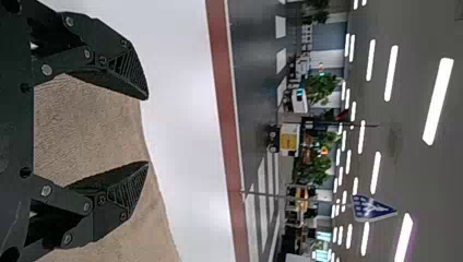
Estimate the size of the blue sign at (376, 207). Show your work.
Actual size: about 45.7 cm
Edge pixels: (353, 207), (392, 207)
Size in pixels = 392 - 353 = 39 px
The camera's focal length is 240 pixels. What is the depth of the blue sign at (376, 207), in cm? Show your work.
Distance from the camera = focal length * actual size / size in pixels = 240 * 45.7 / 39 = 281.2 cm
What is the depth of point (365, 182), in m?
7.319
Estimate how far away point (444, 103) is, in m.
3.162
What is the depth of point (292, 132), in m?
5.291
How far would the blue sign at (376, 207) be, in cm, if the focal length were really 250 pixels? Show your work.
Distance from the camera = focal length * actual size / size in pixels = 250 * 45.7 / 39 = 292.9 cm
